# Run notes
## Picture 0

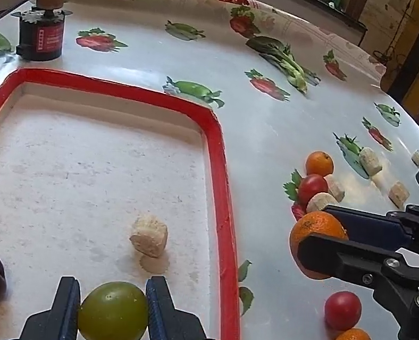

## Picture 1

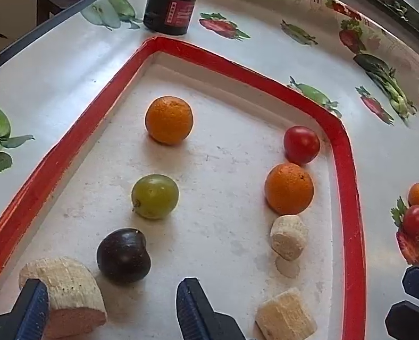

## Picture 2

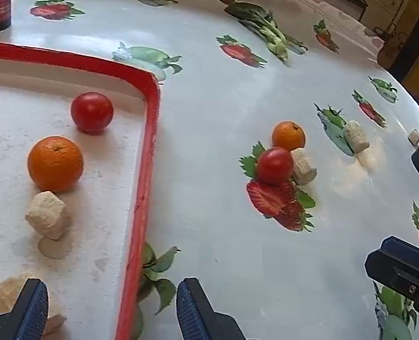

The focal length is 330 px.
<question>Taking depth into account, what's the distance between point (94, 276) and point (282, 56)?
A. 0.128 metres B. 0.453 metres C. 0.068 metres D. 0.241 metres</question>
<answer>B. 0.453 metres</answer>
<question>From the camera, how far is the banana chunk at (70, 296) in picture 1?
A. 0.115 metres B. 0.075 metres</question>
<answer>A. 0.115 metres</answer>
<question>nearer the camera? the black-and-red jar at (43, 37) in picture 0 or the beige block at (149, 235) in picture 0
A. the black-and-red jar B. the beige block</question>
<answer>B. the beige block</answer>
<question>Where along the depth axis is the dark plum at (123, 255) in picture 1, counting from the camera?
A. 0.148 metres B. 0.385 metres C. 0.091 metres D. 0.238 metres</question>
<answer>A. 0.148 metres</answer>
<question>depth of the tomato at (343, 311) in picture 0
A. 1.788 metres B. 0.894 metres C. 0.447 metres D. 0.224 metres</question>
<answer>D. 0.224 metres</answer>
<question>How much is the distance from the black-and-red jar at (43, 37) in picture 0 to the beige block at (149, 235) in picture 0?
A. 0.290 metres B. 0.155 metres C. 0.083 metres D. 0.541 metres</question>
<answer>A. 0.290 metres</answer>
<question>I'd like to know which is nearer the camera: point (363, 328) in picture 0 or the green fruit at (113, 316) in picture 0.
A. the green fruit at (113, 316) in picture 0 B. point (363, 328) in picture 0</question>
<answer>A. the green fruit at (113, 316) in picture 0</answer>
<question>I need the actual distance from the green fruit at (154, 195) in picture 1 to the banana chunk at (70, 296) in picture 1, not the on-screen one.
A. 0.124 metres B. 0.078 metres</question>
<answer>B. 0.078 metres</answer>
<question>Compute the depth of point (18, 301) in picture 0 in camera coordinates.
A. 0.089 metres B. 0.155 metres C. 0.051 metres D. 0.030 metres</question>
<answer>B. 0.155 metres</answer>
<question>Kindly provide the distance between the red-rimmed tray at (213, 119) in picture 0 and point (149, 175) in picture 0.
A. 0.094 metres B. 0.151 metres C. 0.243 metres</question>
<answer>A. 0.094 metres</answer>
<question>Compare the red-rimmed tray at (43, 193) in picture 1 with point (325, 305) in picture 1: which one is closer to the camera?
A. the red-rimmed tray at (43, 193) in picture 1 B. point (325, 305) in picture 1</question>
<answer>A. the red-rimmed tray at (43, 193) in picture 1</answer>
